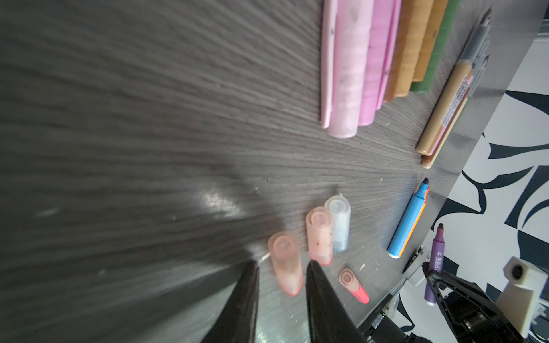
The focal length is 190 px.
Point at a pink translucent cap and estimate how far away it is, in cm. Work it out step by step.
Position in the image: (283, 244)
Edges: (280, 232), (296, 294)
Size in the image = √((296 − 280)² + (294 − 232)²) = 64 px
Real size ≈ 3.4 cm
Depth = focal length × real size / size in the image = 190 × 3.4 / 64 = 10.1 cm
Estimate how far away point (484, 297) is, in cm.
28.1
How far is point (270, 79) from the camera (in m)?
0.07
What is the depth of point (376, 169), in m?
0.15
